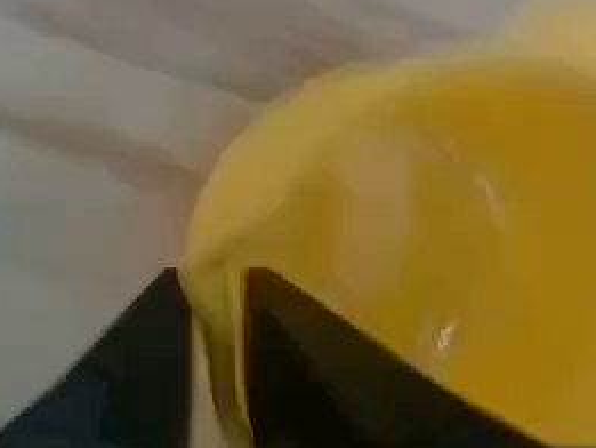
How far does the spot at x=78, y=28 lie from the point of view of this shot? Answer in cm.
roughly 12.5 cm
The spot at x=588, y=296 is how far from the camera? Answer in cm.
roughly 15.0 cm
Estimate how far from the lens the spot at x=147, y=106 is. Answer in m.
roughly 0.132 m
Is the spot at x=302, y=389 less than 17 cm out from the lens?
yes
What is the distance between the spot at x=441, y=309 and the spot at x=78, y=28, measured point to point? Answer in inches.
roughly 3.4 in
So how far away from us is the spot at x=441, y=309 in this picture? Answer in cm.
roughly 15.3 cm
